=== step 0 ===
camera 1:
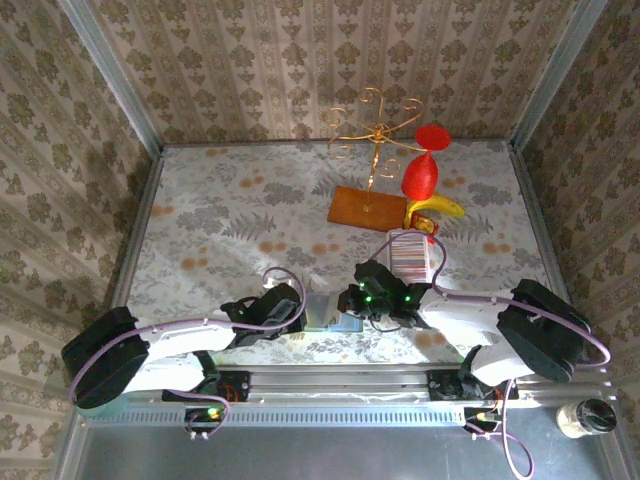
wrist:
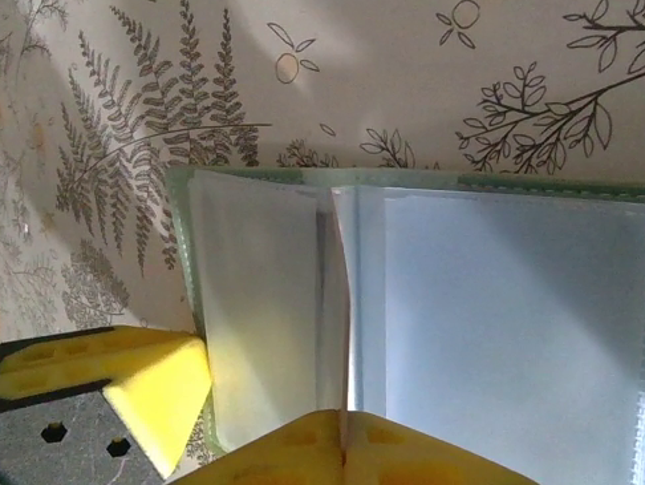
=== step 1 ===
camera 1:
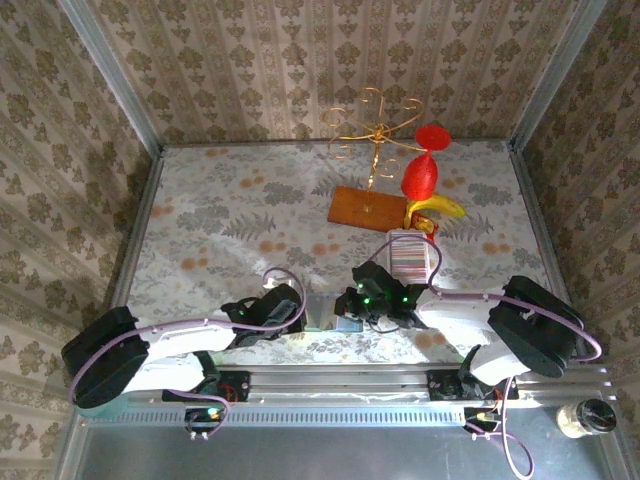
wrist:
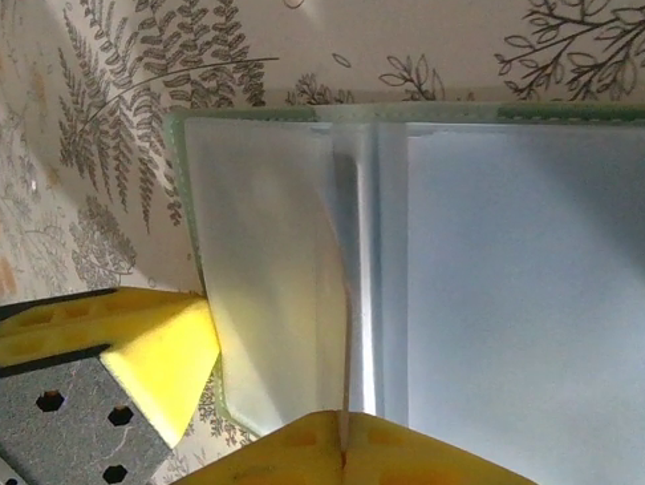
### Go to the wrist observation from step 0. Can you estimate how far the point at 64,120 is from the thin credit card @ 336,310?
179 mm

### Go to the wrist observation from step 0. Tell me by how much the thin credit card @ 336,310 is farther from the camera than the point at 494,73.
25 mm

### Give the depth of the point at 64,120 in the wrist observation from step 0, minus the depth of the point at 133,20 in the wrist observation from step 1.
66 mm

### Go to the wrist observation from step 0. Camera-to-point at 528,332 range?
95 mm

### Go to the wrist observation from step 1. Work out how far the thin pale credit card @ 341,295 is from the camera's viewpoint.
118 mm

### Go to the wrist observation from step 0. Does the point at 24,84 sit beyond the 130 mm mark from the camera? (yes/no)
yes

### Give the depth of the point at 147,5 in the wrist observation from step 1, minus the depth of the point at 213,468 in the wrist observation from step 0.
92 mm

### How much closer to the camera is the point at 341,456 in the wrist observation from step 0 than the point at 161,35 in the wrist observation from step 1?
88 mm

